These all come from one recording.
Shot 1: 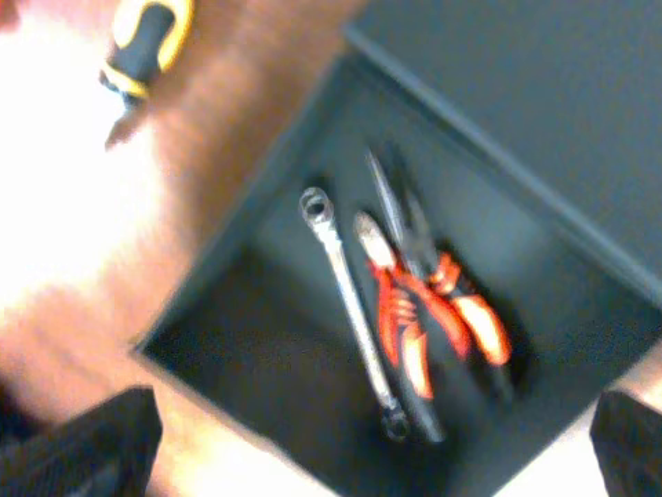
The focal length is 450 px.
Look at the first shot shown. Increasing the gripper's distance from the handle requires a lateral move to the right.
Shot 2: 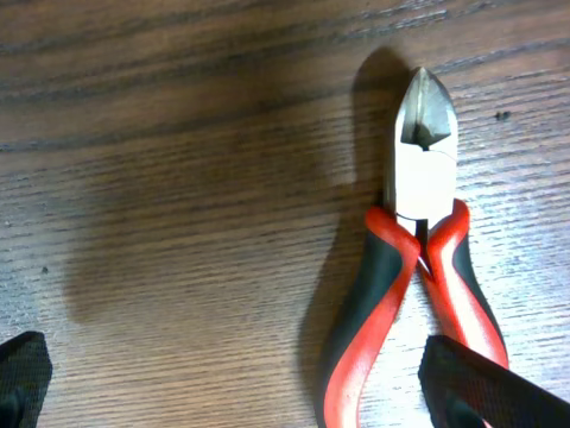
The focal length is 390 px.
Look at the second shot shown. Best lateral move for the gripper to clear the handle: left.
